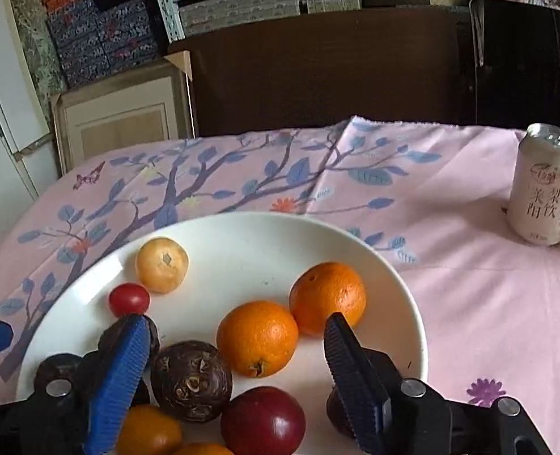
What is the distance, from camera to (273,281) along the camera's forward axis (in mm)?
259

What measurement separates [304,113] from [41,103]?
3.534 ft

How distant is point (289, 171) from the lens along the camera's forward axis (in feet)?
1.280

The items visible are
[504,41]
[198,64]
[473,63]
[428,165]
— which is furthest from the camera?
[198,64]

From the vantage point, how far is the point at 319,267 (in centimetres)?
20.7

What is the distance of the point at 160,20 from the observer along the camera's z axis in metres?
1.027

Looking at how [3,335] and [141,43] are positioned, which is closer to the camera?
[3,335]

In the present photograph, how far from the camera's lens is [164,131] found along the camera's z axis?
107.7cm

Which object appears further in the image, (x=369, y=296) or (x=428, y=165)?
(x=428, y=165)

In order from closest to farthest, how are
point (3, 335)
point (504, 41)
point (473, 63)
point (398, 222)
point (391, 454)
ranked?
point (391, 454) < point (3, 335) < point (398, 222) < point (504, 41) < point (473, 63)

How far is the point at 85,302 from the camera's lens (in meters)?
0.242

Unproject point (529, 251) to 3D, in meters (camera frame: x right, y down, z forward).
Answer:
(0.215, 0.020, 0.242)

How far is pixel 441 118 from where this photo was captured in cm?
91.5

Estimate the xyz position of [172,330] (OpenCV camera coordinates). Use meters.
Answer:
(-0.075, 0.074, 0.232)

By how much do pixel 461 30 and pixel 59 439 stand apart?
1082 mm

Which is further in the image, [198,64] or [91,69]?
[91,69]

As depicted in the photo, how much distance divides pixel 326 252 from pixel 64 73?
1549 mm

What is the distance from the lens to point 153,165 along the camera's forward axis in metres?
0.467

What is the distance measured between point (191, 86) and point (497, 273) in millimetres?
1021

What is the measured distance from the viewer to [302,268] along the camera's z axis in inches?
10.21

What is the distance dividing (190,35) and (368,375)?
3.899 feet

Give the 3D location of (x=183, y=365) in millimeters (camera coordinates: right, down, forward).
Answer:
(-44, 64, 149)

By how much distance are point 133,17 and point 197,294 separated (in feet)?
3.990
